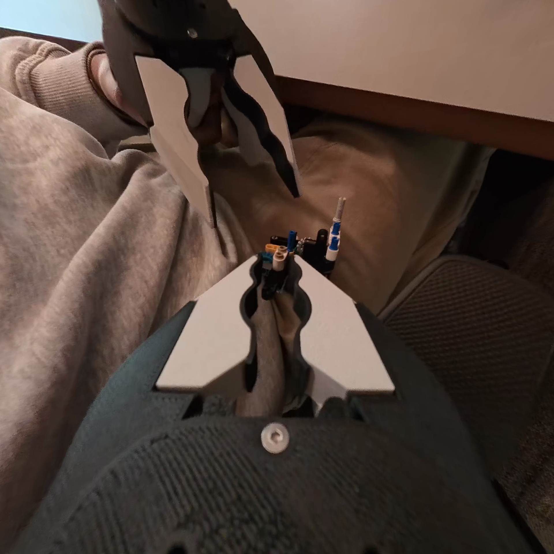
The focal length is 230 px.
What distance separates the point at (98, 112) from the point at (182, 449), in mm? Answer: Looks like 303mm.
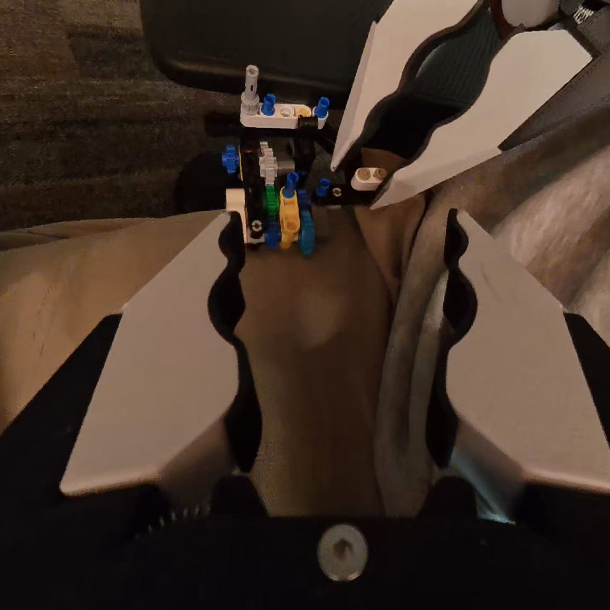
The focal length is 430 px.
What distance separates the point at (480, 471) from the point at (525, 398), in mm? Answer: Looks like 15mm.
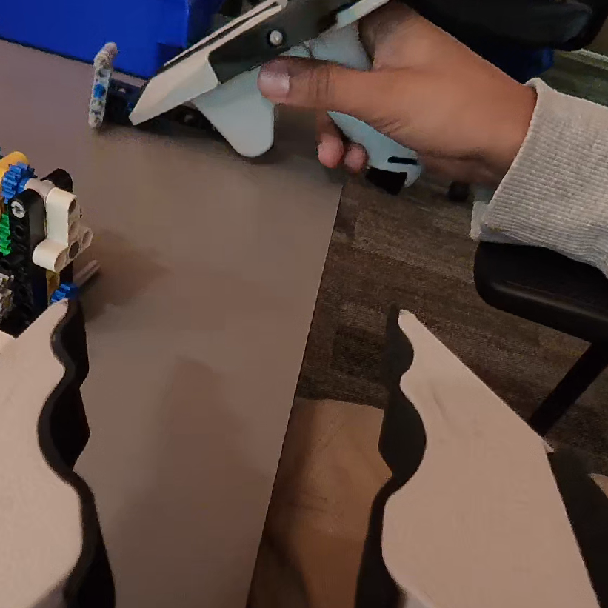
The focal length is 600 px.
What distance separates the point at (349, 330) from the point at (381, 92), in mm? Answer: Looks like 1104mm.
